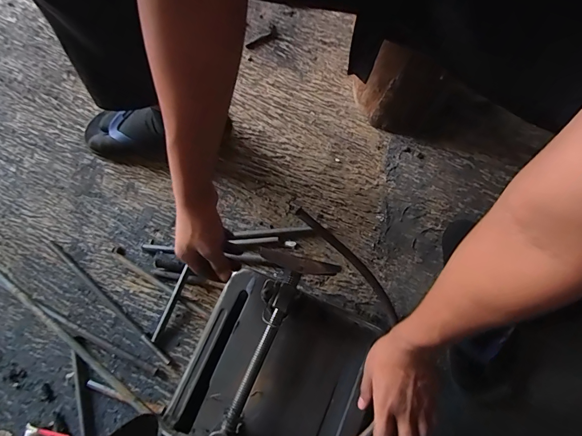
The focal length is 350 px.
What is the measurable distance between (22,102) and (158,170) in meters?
0.316

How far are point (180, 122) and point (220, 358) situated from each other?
333 mm

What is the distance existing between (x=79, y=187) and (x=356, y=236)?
1.648ft

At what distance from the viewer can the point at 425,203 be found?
2.016 feet

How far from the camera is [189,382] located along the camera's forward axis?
0.488 metres

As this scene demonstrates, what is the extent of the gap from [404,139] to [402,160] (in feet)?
0.131

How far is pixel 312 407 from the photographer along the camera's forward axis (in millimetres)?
481

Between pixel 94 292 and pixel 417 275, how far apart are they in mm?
538

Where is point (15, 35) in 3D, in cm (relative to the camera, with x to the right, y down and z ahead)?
(-56.8, -37.6, 72.4)

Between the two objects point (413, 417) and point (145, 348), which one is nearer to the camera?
point (413, 417)

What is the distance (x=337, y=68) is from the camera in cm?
69.6

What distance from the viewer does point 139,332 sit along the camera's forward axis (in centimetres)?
56.9

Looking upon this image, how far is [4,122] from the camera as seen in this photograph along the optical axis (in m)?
0.672

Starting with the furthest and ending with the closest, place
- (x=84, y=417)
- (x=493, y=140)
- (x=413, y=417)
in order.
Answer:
(x=493, y=140) → (x=84, y=417) → (x=413, y=417)

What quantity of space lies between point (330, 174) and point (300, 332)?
282mm

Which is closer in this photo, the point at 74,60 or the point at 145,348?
the point at 74,60

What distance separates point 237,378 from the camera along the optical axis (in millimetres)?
489

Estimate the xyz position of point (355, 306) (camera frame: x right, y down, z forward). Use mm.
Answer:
(106, 145, 575)

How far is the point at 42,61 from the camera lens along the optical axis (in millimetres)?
704

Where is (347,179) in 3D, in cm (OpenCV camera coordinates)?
(10.2, -7.0, 63.2)

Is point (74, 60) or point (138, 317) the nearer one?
point (74, 60)

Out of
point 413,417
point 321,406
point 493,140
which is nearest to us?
point 413,417

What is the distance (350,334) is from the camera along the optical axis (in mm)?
507
